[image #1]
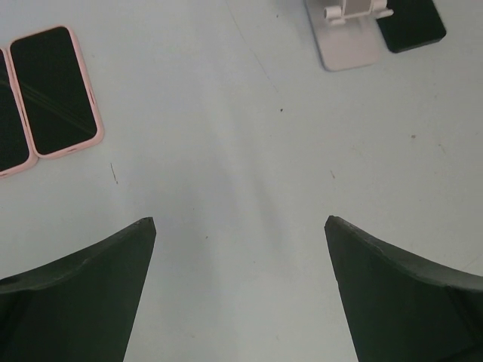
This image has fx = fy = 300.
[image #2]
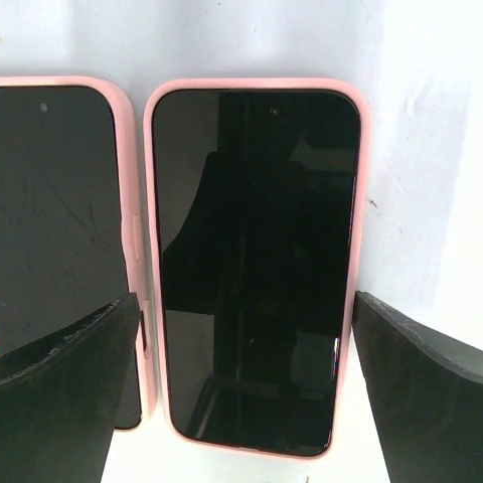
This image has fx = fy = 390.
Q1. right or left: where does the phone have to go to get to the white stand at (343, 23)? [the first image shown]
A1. right

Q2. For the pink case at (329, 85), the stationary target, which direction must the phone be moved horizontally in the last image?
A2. right

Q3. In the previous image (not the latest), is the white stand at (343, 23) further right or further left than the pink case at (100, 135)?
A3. right

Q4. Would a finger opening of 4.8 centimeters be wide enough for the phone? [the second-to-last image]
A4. no

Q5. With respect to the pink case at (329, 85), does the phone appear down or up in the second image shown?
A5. down

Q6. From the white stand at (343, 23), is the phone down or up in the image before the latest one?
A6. down

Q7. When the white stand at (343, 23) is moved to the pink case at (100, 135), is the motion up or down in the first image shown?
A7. down

